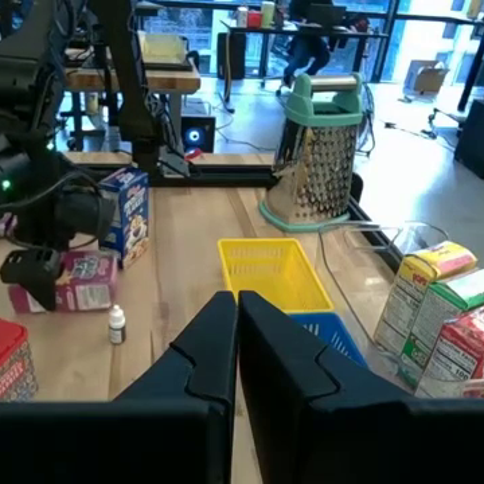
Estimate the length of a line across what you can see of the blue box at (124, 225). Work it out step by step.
Real size ~ 13.9 cm
Opposite edges: (124, 168), (124, 268)
Size in pixels = 268 - 168 = 100 px
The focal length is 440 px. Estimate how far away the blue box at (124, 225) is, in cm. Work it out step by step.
Distance = focal length * real size / size in pixels = 440 * 13.9 / 100 = 61.2 cm
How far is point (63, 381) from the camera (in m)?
0.446
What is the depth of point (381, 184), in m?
3.002
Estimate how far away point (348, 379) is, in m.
0.062
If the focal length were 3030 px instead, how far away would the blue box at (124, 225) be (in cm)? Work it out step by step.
Distance = focal length * real size / size in pixels = 3030 * 13.9 / 100 = 421.2 cm
